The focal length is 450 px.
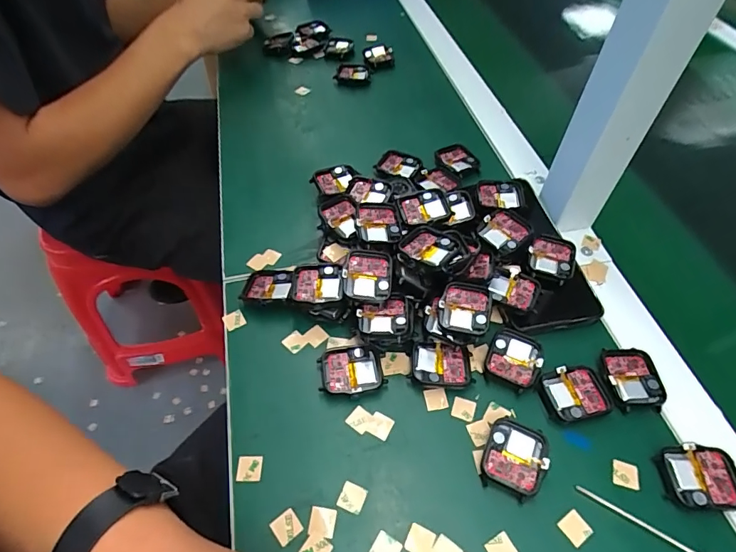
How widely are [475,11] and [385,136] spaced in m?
0.607

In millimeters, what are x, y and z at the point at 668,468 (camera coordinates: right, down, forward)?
(194, 124, 288)

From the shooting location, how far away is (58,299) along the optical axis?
1.597 metres

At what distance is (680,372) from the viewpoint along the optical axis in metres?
0.322

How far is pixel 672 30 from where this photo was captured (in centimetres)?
28.1

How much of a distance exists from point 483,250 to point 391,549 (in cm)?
22.9

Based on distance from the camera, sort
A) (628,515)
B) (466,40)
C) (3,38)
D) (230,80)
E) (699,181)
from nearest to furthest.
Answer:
(628,515) < (3,38) < (699,181) < (230,80) < (466,40)

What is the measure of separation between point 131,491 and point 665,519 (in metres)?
0.310

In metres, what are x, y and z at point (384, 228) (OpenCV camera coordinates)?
(0.013, -0.040, 0.375)

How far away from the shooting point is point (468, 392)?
0.323 metres

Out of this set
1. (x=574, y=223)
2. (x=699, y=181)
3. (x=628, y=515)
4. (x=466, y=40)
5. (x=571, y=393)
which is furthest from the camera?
(x=466, y=40)

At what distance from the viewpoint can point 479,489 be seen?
0.286m

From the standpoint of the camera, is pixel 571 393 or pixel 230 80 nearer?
pixel 571 393

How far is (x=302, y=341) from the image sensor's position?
34.9cm

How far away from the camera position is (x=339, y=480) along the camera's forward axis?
0.943 feet

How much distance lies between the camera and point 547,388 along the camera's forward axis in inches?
12.58

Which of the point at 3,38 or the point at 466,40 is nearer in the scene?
the point at 3,38

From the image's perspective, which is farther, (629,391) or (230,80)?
(230,80)

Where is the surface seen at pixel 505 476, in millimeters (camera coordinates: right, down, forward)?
(87, 127, 284)

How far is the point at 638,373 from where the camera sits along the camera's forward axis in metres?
0.328

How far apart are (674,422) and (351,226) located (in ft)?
0.909

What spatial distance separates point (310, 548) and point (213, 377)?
35.30 inches

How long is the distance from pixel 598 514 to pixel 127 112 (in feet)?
1.909
